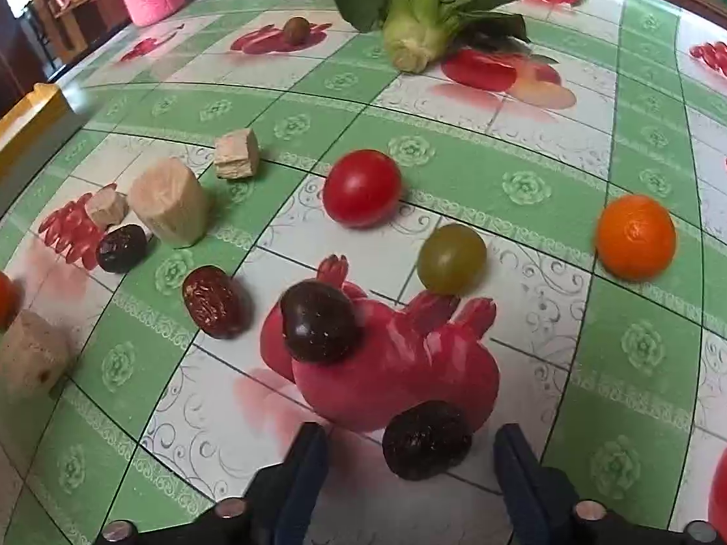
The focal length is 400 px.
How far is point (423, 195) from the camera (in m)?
0.17
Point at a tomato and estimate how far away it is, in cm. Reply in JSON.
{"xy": [361, 187], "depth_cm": 14.2}
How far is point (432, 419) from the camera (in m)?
0.11
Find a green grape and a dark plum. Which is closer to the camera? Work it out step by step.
Green grape: at (451, 258), depth ~ 13.2 cm
Dark plum: at (425, 437), depth ~ 10.8 cm
Depths: 10.8 < 13.2
Closer: dark plum
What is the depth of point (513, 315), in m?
0.14
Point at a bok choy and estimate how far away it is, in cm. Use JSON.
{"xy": [428, 11], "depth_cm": 19.0}
